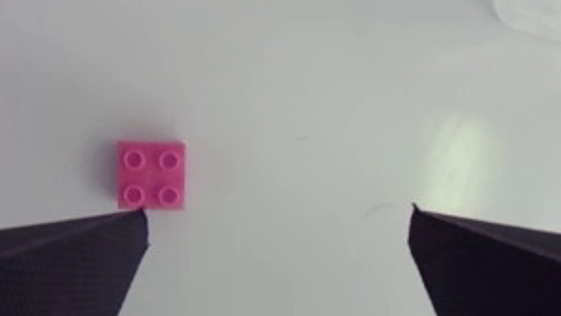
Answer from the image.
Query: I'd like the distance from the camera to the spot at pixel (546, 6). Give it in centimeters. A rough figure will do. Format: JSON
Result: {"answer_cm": 28}
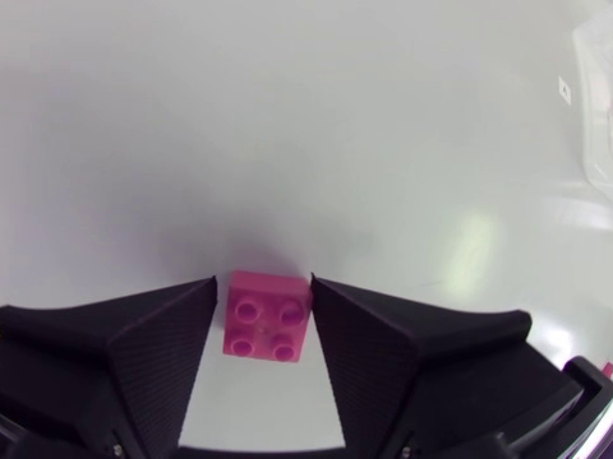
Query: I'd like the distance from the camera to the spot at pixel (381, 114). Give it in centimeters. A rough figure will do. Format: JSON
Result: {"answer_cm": 12}
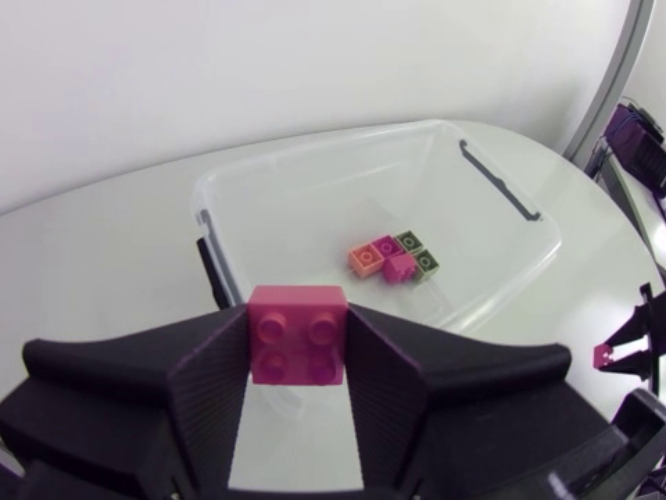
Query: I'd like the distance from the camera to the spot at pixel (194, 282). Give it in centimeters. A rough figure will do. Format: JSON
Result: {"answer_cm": 36}
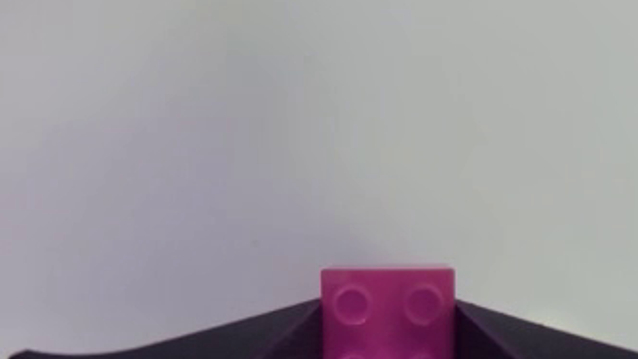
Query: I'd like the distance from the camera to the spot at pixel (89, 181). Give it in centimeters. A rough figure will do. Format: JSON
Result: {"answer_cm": 19}
